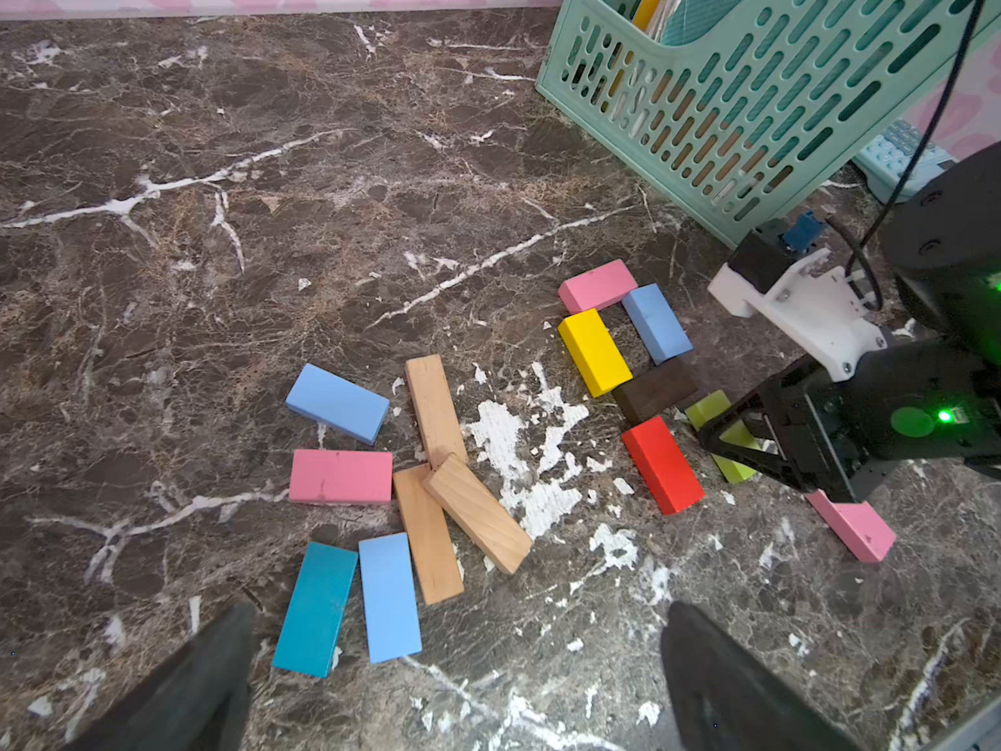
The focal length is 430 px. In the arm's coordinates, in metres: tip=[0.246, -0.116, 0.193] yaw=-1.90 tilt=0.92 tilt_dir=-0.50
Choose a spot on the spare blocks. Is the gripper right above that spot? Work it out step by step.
Spare blocks: at (478, 514)
Going straight down, the gripper lands at: (398, 605)
Error right in the picture ≈ 0.045 m
Error up in the picture ≈ 0.047 m
Picture right, in the arm's axes = (cos(yaw), sin(yaw)) = (cos(-1.90), sin(-1.90)) = (-0.323, -0.946)
Picture up, in the arm's axes = (-sin(yaw), cos(yaw)) = (0.946, -0.323)
Move = error right × picture right + error up × picture up = 0.045 × (-0.323, -0.946) + 0.047 × (0.946, -0.323) = (0.030, -0.058) m
Target = tip + move = (0.246, -0.116) + (0.030, -0.058) = (0.276, -0.174) m
Distance to move = √(0.030² + (-0.058)²) = 0.065 m
Lined up (within 0.02 m)? 0.065 ≥ 0.02, so no
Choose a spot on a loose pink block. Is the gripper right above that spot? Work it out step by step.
Loose pink block: at (853, 527)
Going straight down, the gripper lands at: (398, 605)
Error right in the picture ≈ 0.325 m
Error up in the picture ≈ 0.044 m
Picture right, in the arm's axes = (cos(yaw), sin(yaw)) = (cos(-1.90), sin(-1.90)) = (-0.323, -0.946)
Picture up, in the arm's axes = (-sin(yaw), cos(yaw)) = (0.946, -0.323)
Move = error right × picture right + error up × picture up = 0.325 × (-0.323, -0.946) + 0.044 × (0.946, -0.323) = (-0.063, -0.322) m
Target = tip + move = (0.246, -0.116) + (-0.063, -0.322) = (0.183, -0.438) m
Distance to move = √((-0.063)² + (-0.322)²) = 0.328 m
Lined up (within 0.02 m)? 0.328 ≥ 0.02, so no
